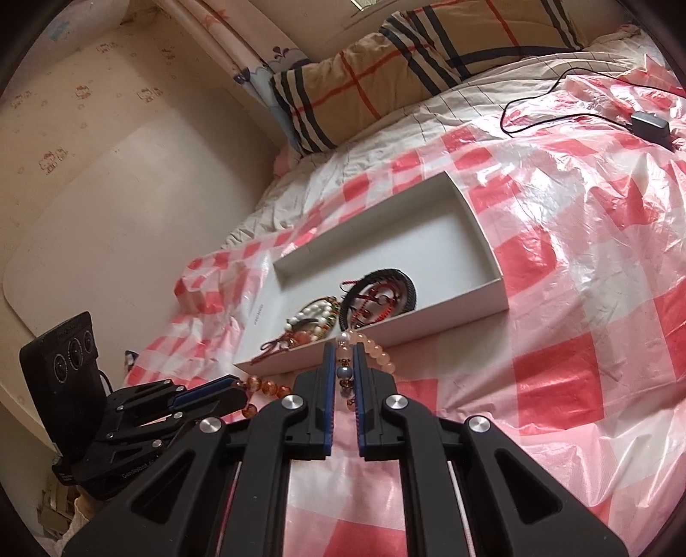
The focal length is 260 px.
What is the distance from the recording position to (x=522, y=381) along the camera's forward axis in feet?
0.415

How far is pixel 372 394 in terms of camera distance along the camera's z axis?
86mm

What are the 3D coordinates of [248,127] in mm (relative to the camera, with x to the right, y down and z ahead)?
(-477, -797, 1072)

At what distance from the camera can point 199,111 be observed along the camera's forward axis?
86.3cm

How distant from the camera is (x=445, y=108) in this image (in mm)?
530

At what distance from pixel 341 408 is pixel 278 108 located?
3.474 feet

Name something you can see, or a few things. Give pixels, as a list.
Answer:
- pale pink bead bracelet (377,355)

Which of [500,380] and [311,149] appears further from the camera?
[311,149]

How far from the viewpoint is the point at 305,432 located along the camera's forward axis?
0.070m

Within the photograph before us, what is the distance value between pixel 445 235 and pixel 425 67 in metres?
0.713

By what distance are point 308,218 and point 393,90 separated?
0.528 meters

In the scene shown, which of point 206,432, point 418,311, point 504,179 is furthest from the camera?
point 504,179

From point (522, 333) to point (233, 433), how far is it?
0.562 ft

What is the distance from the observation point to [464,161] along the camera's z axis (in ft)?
1.078

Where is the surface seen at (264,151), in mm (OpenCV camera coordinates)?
(-392, -666, 1133)

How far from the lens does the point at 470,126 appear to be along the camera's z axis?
384 millimetres

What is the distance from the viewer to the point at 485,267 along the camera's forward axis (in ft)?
0.657

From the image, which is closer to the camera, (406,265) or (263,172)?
(406,265)
